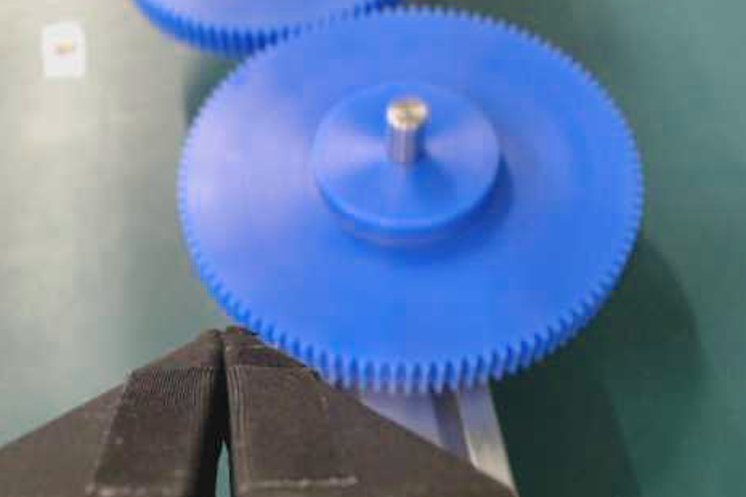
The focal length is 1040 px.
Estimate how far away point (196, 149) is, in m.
0.357
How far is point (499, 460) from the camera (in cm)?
32.3
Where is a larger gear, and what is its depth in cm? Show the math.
Position in the image: (435, 274)
Endpoints: (178, 200), (640, 200)
Apparent size = 640 - 178 = 462 px
Physical size ≈ 14.8 cm
Distance from the camera = focal length × physical size / apparent size = 1040 × 14.8 / 462 = 33.3 cm
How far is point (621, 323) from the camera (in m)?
0.367
